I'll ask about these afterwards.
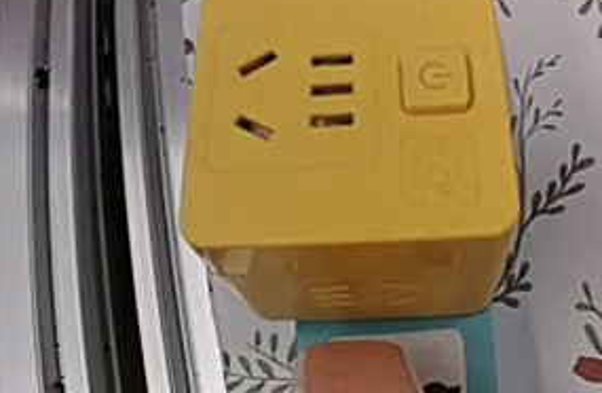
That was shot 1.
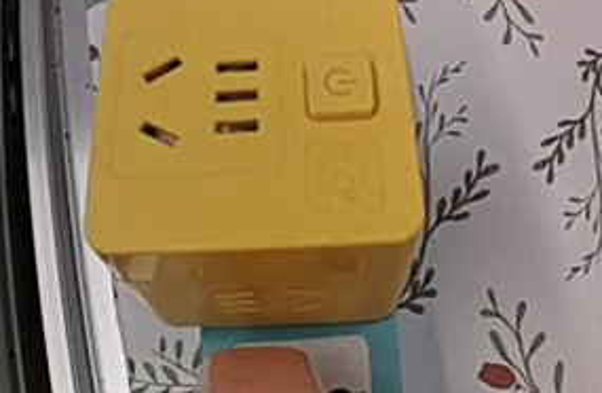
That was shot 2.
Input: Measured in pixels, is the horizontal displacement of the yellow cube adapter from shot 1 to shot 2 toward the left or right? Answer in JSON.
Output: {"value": "left"}
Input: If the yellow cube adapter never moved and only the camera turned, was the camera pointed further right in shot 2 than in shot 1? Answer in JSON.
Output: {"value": "yes"}
